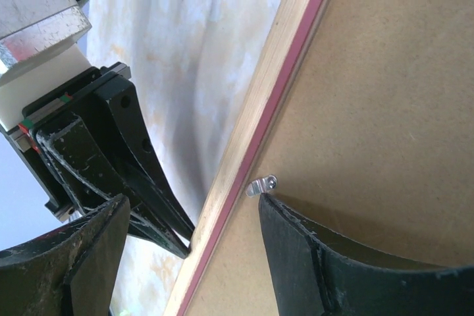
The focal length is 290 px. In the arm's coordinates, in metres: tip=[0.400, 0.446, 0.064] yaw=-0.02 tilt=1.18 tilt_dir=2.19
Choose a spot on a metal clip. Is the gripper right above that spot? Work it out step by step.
Metal clip: pixel (261, 185)
Going straight down, the gripper lands at: (233, 194)
Offset right in the image ≈ 0.017 m
Offset up in the image ≈ 0.007 m
Image right, in the arm's axes = (cos(yaw), sin(yaw)) = (cos(-0.02), sin(-0.02)) = (1.000, -0.020)
Image up, in the arm's axes = (-sin(yaw), cos(yaw)) = (0.020, 1.000)
Move = offset right * image right + offset up * image up = 0.017 * (1.000, -0.020) + 0.007 * (0.020, 1.000) = (0.017, 0.007) m
New position = tip + move = (0.400, 0.446) + (0.017, 0.007) = (0.417, 0.453) m
Distance to move = sqrt(0.017^2 + 0.007^2) = 0.018 m
Lined up (within 0.02 m)? 0.018 < 0.02, so yes
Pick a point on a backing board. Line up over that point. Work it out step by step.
Backing board: pixel (384, 118)
Going straight down, the gripper lands at: (233, 194)
Offset right in the image ≈ 0.075 m
Offset up in the image ≈ 0.039 m
Image right, in the arm's axes = (cos(yaw), sin(yaw)) = (cos(-0.02), sin(-0.02)) = (1.000, -0.020)
Image up, in the arm's axes = (-sin(yaw), cos(yaw)) = (0.020, 1.000)
Move = offset right * image right + offset up * image up = 0.075 * (1.000, -0.020) + 0.039 * (0.020, 1.000) = (0.076, 0.037) m
New position = tip + move = (0.400, 0.446) + (0.076, 0.037) = (0.476, 0.483) m
Distance to move = sqrt(0.076^2 + 0.037^2) = 0.085 m
Lined up already (within 0.02 m)? 0.085 >= 0.02, so no
